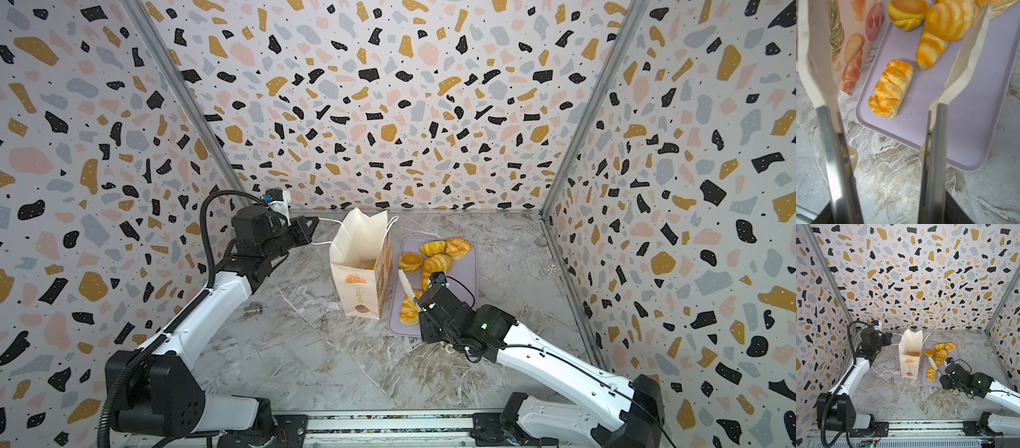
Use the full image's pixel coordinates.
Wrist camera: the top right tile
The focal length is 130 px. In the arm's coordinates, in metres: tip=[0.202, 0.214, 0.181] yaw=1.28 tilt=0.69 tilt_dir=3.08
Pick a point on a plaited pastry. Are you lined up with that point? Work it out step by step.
Plaited pastry: pixel (891, 89)
Spot straight below the gripper: (905, 154)
Gap right in the picture: about -0.020 m
Gap up in the picture: about 0.112 m
Picture right, in the arm's axes = (cos(yaw), sin(yaw)) = (cos(1.28), sin(1.28)) = (0.287, 0.958)
Picture up, in the arm's axes = (-sin(yaw), cos(yaw)) = (-0.958, 0.287)
Move = gap right * picture right + gap up * picture up = -0.020 * (0.287, 0.958) + 0.112 * (-0.958, 0.287) = (-0.113, 0.013) m
Target = tip + move = (0.202, 0.214) + (-0.113, 0.013) = (0.089, 0.227) m
Length of the move = sqrt((-0.113)^2 + 0.013^2) = 0.114 m
Lined up (within 0.02 m)? 0.114 >= 0.02, so no
